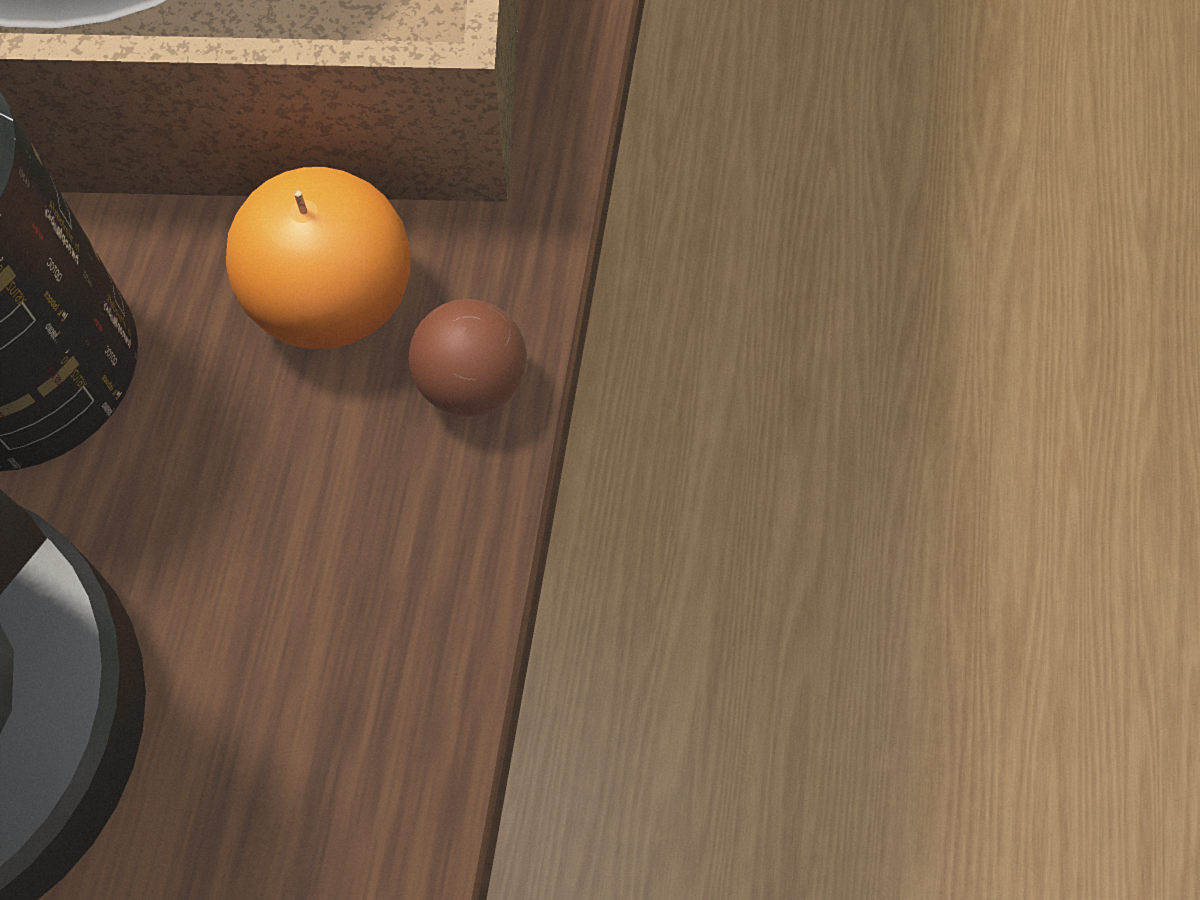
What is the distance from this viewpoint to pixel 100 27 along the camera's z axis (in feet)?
1.82

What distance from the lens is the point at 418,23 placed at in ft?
1.82

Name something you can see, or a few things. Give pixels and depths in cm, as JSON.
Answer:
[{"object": "ball", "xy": [468, 358], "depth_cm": 45.4}]

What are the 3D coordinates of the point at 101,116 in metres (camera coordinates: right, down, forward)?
(-0.172, -0.115, 0.483)

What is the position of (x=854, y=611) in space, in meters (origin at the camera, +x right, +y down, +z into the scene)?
(0.198, 0.126, 1.090)

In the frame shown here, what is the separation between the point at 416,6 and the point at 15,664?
29.7cm

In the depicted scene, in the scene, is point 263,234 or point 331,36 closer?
point 263,234

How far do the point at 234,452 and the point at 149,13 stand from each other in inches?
7.77

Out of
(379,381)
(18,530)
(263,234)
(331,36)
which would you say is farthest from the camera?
(331,36)

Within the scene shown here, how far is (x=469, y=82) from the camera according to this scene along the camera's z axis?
18.20 inches

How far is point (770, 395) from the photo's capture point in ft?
3.83

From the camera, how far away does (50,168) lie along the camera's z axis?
51.1 cm

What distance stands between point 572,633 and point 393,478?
621 mm

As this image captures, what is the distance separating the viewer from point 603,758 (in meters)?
1.04

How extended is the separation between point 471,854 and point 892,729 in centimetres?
68.3

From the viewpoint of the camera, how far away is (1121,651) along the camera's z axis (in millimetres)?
1078

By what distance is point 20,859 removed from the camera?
1.288 ft

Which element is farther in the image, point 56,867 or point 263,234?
point 263,234
